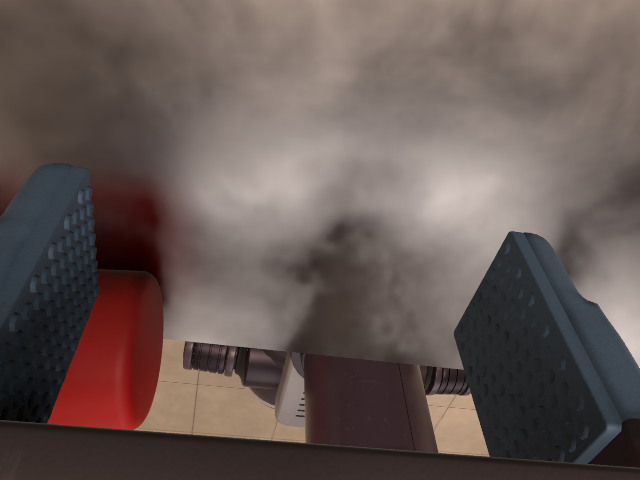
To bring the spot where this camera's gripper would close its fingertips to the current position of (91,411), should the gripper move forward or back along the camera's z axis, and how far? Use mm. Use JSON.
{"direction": "forward", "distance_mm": 79}

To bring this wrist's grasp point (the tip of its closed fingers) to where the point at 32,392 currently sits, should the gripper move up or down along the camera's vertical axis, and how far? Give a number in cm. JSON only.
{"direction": "down", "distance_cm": 2.2}

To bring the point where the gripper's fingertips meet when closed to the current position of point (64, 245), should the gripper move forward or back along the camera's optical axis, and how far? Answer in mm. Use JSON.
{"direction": "back", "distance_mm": 31}

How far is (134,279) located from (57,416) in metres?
0.061

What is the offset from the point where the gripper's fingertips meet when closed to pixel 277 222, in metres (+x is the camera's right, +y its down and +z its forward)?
(-0.014, -0.013, 0.110)

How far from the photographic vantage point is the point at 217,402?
73.66 inches

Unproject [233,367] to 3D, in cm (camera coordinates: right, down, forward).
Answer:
(-14.3, 21.1, 88.6)

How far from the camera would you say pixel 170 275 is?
260mm

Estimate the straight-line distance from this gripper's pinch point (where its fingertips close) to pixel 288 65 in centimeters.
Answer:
9.5

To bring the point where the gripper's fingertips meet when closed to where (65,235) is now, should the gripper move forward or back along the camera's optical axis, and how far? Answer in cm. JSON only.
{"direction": "back", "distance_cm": 2.9}

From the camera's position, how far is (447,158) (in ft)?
0.733

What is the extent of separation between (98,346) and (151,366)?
43 millimetres

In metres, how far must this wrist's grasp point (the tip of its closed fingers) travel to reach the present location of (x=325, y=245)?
0.120

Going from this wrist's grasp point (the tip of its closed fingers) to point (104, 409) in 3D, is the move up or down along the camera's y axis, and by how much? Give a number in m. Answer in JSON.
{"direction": "down", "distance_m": 0.061}

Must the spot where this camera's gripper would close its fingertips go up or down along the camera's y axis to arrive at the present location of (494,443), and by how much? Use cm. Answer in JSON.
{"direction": "down", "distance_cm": 4.0}

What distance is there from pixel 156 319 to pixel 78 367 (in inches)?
1.96

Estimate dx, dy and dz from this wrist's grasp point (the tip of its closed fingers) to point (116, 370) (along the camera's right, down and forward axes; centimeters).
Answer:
(-7.3, 4.5, 7.5)

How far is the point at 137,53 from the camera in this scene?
19.1cm

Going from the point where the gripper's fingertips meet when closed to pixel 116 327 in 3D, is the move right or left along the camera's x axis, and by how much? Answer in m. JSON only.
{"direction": "left", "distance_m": 0.074}

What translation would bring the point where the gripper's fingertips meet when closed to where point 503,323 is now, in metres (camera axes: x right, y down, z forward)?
(0.048, 0.014, -0.008)
